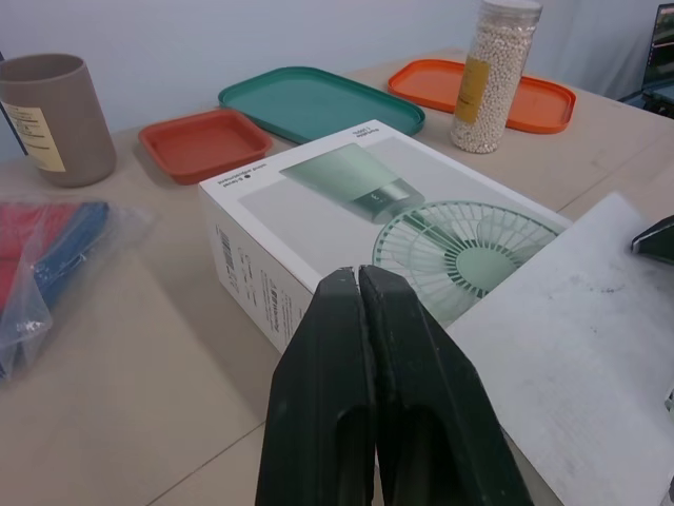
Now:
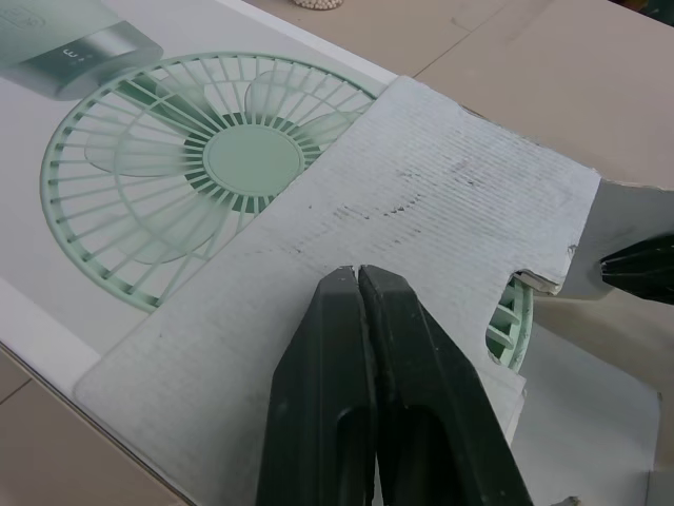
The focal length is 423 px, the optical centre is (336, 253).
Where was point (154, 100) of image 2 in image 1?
[424, 228]
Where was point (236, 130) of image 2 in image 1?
[473, 250]
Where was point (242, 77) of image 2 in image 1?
[473, 217]
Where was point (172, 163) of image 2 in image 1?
[439, 266]
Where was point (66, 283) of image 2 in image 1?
hidden
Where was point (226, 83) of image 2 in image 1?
[464, 221]
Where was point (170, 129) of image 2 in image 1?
[435, 245]
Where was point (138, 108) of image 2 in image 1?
[416, 231]
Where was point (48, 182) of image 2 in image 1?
hidden
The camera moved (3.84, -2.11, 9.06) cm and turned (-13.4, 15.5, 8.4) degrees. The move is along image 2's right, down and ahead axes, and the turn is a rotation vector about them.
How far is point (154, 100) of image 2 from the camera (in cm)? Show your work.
Match in image 1: (424, 228)
Lens distortion: small
With the camera's turn undone = (424, 228) rotated by (13.4, -15.5, -8.4) degrees = (297, 122)
Shift in x = 297 - 154 = 143 px
Pixels from centre = 297 - 336 = -39 px
Depth = (focal length · move right - pixels from centre · move ahead) / shift = (423 · 3.84 - (-39) · 9.06) / 143 = (1624.32 - (-353.34)) / 143 = 1977.66 / 143 = 13.8 cm
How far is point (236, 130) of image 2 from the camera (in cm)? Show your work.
Match in image 1: (473, 250)
Lens distortion: small
With the camera's turn undone = (473, 250) rotated by (13.4, -15.5, -8.4) degrees = (347, 140)
Shift in x = 347 - 236 = 111 px
Pixels from centre = 347 - 336 = 11 px
Depth = (focal length · move right - pixels from centre · move ahead) / shift = (423 · 3.84 - 11 · 9.06) / 111 = (1624.32 - 99.66) / 111 = 1524.66 / 111 = 13.7 cm
